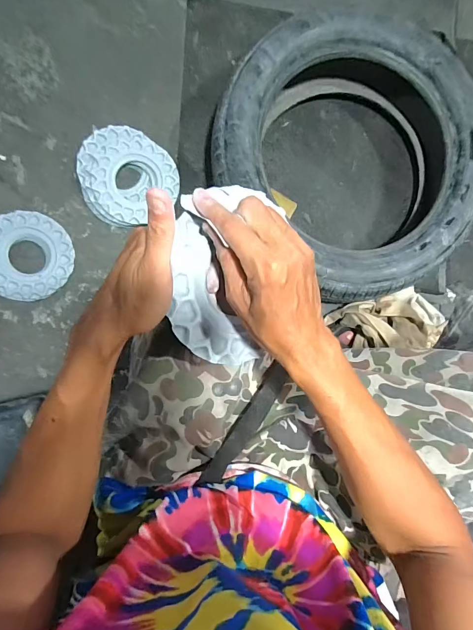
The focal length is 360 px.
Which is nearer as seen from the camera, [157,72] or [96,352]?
[96,352]

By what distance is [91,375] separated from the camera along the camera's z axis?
310mm

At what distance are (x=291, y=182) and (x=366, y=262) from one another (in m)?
0.286

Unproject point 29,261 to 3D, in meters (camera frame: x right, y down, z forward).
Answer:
(-0.404, -0.099, 0.744)

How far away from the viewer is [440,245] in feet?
2.103

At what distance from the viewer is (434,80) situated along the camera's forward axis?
68.5cm

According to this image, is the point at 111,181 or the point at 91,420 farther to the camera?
the point at 111,181

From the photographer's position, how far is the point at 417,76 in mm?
687

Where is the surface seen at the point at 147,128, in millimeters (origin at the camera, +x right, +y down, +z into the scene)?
(-183, -385, 809)

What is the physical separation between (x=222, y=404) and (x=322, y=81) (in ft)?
2.449

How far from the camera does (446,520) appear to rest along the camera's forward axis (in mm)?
283

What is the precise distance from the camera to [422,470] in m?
0.304

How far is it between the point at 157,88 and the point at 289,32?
0.294 meters

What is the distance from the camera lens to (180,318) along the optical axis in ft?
1.054

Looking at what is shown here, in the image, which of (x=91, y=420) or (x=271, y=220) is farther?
(x=91, y=420)

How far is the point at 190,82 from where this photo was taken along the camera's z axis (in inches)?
32.28

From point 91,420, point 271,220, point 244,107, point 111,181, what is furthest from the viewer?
point 111,181

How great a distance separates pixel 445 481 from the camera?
0.343 metres

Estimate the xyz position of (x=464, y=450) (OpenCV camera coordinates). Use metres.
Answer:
(0.235, 0.141, 0.340)

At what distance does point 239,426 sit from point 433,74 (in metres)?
0.730

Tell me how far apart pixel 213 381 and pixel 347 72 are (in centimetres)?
76.2

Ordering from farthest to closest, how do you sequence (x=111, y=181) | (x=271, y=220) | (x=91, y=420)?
(x=111, y=181) → (x=91, y=420) → (x=271, y=220)

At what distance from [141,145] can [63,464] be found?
0.648 m
